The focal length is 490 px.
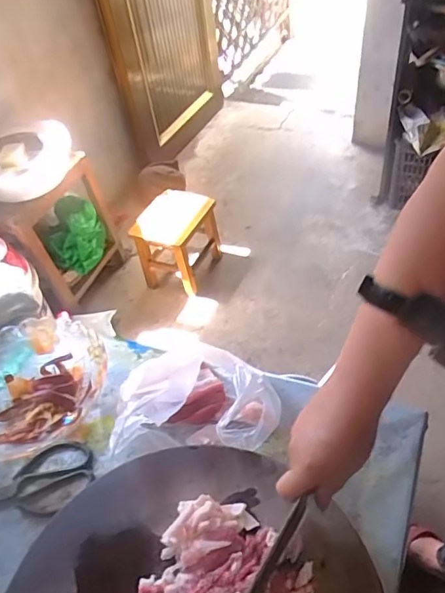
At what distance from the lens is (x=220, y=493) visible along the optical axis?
528mm

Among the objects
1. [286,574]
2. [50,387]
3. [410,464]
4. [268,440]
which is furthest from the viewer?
[50,387]

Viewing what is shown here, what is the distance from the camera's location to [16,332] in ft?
2.465

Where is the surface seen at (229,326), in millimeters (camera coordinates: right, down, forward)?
(25, 107, 1728)

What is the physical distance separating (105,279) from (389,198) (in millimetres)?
1276

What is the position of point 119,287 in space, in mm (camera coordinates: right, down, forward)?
(-397, -32, 1940)

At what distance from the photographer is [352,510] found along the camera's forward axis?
543 millimetres

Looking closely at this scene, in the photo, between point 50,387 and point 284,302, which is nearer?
point 50,387

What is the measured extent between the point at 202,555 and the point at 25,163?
1.351m

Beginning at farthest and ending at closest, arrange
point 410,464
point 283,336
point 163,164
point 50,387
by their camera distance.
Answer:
point 163,164 > point 283,336 > point 50,387 > point 410,464

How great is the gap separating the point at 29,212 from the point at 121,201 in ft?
2.688

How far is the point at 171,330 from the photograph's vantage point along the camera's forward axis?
5.635 feet

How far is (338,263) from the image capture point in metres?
1.845

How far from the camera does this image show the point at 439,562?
3.232ft

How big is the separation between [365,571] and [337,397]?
187 millimetres

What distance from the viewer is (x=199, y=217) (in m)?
1.839

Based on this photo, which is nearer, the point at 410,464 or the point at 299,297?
the point at 410,464

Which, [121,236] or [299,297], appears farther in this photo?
[121,236]

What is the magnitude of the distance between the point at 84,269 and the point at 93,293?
0.503 ft

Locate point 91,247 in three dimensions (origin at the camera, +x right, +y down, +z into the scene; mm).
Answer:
(-460, -170, 1776)

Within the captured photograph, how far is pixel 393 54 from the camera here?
82.56 inches

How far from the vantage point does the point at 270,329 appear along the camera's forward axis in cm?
167.7

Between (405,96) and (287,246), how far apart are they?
716mm
